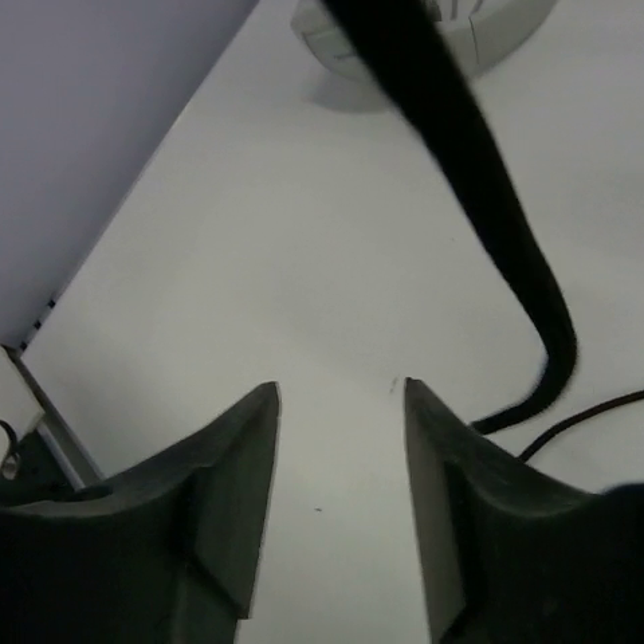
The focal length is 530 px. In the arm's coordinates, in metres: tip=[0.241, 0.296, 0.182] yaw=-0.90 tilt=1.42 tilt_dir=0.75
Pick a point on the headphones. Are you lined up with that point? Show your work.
Headphones: pixel (483, 30)
Where the gripper would land if lowered straight down: (508, 498)
Offset right in the image ≈ 0.044 m, ignoring height (the point only appears left of the landing spot because of the viewpoint)
Offset up in the image ≈ 0.296 m
Image right, in the arm's axes = (cos(yaw), sin(yaw)) = (cos(-0.90), sin(-0.90)) = (0.622, -0.783)
Image up, in the arm's axes = (-sin(yaw), cos(yaw)) = (0.783, 0.622)
Move = offset right × image right + offset up × image up = 0.044 × (0.622, -0.783) + 0.296 × (0.783, 0.622) = (0.259, 0.150) m
Target = tip + move = (0.241, 0.296) + (0.259, 0.150) = (0.500, 0.446) m
Distance to move = √(0.259² + 0.150²) = 0.299 m
Lined up (within 0.02 m)? 0.299 ≥ 0.02, so no
